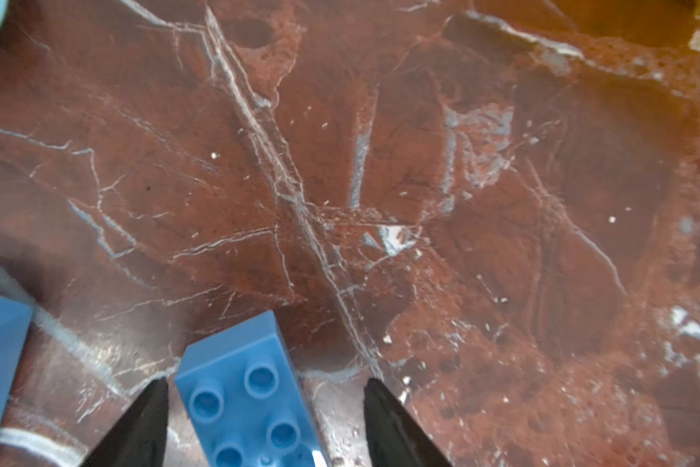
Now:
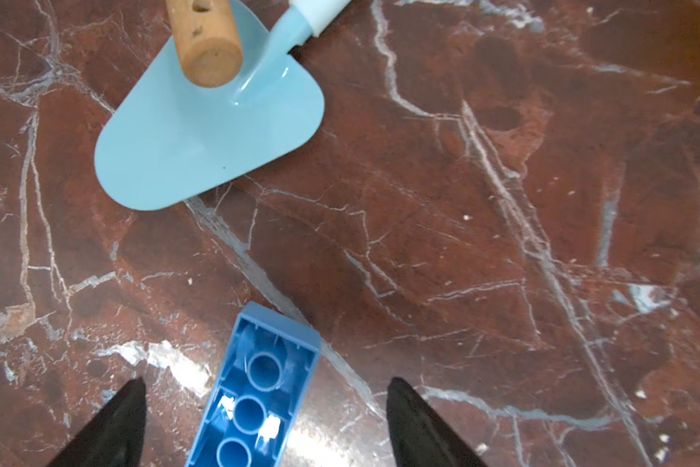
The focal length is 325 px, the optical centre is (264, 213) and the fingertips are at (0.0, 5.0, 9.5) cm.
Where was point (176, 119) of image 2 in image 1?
out of view
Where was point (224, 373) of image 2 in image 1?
out of view
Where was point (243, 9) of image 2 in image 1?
out of view
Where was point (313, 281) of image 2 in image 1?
[31, 242]
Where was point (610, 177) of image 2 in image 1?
[363, 107]
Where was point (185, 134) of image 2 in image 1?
out of view
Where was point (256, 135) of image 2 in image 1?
out of view
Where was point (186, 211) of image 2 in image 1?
out of view
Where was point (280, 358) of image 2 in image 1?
out of view
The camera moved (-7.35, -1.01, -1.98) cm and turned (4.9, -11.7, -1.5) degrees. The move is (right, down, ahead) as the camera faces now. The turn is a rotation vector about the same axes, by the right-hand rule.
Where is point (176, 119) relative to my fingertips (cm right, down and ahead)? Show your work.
Match in image 1: out of view, so can't triangulate
Depth by eye ≈ 12.8 cm
Right of the camera ≈ -3.4 cm
Down from the camera ≈ -3.5 cm
From the fingertips = (right, down, depth) - fingertips = (-3.4, -3.5, 12.8) - (0.0, 5.0, 9.5) = (-3.4, -8.5, 3.3) cm
Between the fingers? no
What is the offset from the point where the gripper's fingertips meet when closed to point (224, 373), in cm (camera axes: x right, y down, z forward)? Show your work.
Match in image 1: out of view, so can't triangulate
Depth by eye ≈ 12.1 cm
Right of the camera ≈ -1.5 cm
Down from the camera ≈ 5.6 cm
From the fingertips = (right, down, depth) - fingertips = (-1.5, 5.6, 12.1) - (0.0, 5.0, 9.5) = (-1.5, 0.6, 2.6) cm
Between the fingers? no
